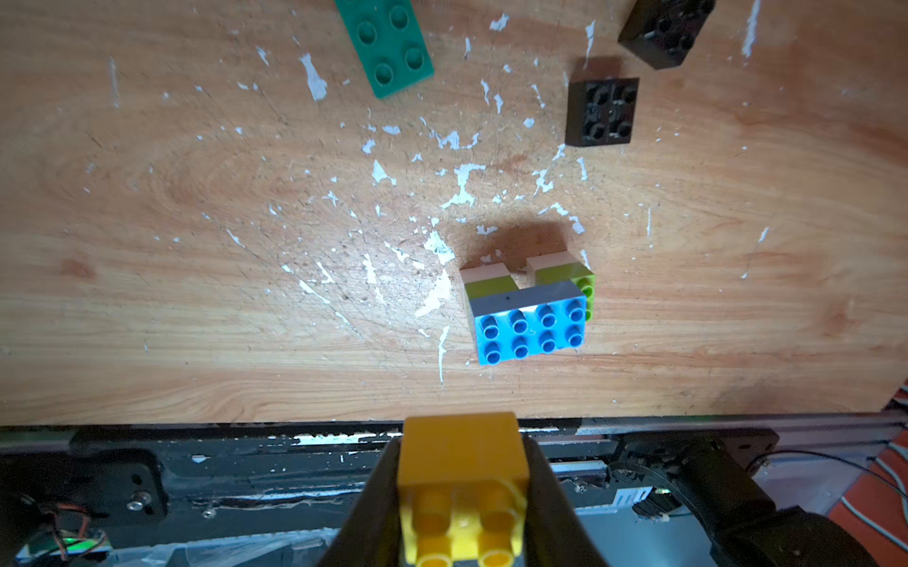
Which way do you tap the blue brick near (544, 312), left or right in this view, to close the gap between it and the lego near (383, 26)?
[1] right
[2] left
[2] left
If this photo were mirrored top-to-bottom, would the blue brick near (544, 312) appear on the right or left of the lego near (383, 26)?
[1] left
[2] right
[2] right
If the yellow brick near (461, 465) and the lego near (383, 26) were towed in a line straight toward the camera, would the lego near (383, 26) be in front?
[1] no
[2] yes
[1] no
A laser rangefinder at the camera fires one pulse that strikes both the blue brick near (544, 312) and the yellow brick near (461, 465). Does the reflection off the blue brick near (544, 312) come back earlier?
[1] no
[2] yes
[1] no
